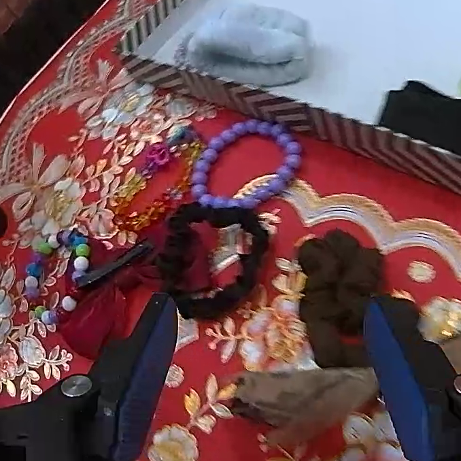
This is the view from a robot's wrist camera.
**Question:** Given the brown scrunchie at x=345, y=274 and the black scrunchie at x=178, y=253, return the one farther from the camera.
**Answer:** the black scrunchie

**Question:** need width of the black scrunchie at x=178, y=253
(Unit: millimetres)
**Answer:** 55 millimeters

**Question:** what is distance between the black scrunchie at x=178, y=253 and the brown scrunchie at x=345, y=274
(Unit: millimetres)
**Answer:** 90 millimeters

